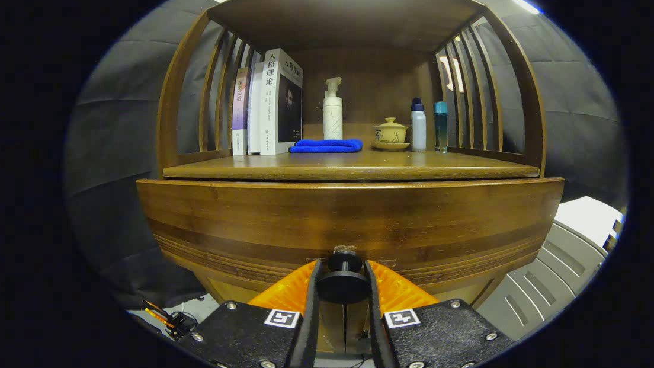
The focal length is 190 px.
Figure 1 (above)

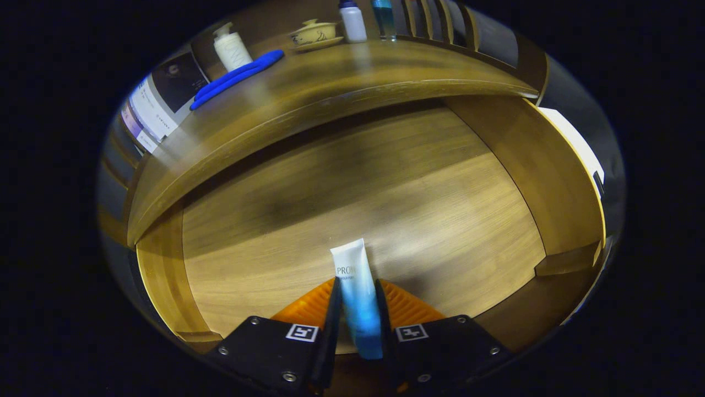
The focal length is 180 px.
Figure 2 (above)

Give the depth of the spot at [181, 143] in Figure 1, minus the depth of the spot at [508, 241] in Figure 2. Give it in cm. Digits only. 53.9
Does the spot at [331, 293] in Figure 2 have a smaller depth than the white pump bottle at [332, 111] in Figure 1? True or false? true
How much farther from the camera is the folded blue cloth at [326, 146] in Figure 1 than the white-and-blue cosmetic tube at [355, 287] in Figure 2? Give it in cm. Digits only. 25.0
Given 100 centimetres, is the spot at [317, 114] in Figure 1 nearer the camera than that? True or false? true
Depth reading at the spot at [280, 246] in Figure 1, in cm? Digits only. 15.5
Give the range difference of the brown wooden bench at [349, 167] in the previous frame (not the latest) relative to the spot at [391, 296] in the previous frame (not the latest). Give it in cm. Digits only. 9.4
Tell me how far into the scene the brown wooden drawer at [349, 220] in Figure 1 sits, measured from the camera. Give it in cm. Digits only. 14.0
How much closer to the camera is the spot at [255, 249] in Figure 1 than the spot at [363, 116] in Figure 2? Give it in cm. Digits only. 4.9
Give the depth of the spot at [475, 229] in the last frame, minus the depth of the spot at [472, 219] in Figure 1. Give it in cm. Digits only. 2.0
